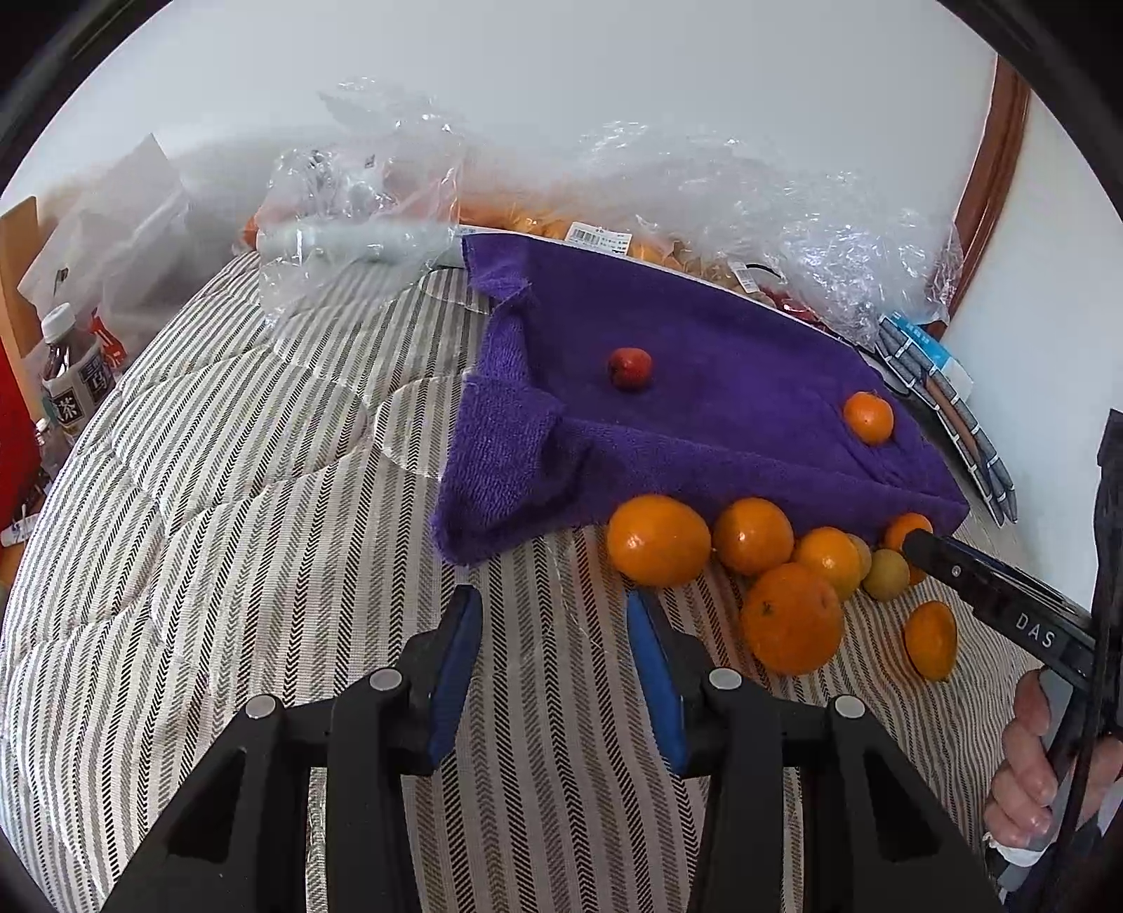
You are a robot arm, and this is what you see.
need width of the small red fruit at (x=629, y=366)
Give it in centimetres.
About 2.3 cm, judging by the image.
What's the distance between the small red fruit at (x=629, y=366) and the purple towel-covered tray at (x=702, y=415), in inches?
roughly 2.0 in
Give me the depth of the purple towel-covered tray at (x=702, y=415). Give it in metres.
0.225 m from the camera.
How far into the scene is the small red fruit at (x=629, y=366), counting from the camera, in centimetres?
Roughly 21.0 cm.
